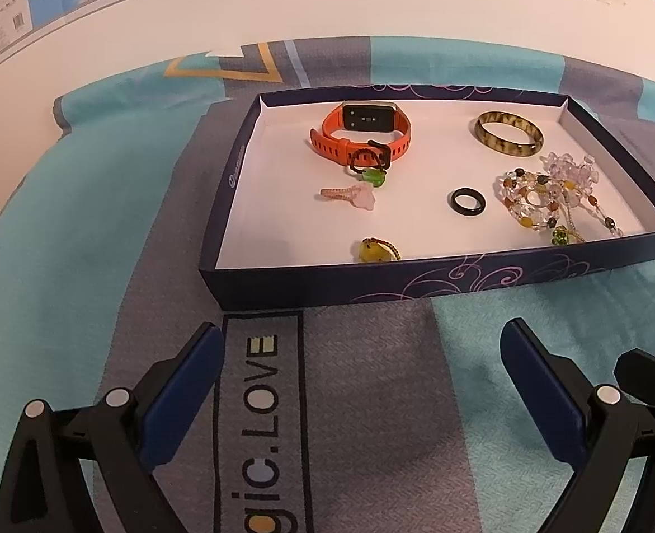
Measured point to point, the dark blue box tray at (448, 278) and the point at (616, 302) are 0.111 metres apart.
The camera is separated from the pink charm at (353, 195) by 0.205 metres.
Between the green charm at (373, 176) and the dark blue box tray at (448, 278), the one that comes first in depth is the dark blue box tray.
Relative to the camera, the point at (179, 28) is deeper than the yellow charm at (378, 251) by 0.133 metres.
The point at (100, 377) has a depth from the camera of 0.144 metres.
